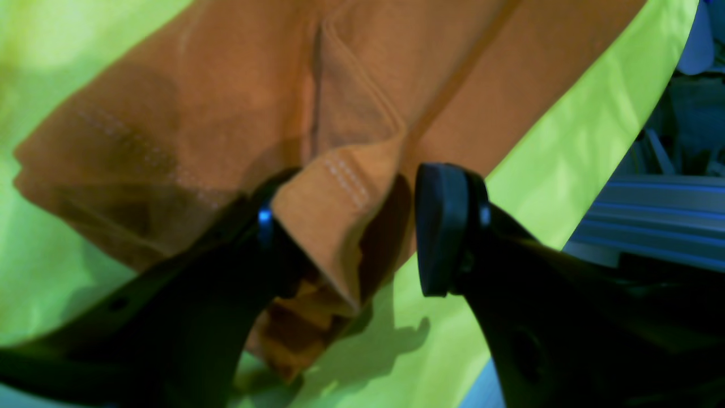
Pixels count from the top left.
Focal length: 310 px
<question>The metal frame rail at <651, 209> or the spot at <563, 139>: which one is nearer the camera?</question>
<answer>the spot at <563, 139></answer>
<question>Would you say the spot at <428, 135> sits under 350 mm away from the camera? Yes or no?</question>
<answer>yes</answer>
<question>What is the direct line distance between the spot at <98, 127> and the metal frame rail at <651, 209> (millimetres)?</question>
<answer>392 mm</answer>
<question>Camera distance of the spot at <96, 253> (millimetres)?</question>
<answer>89 mm</answer>
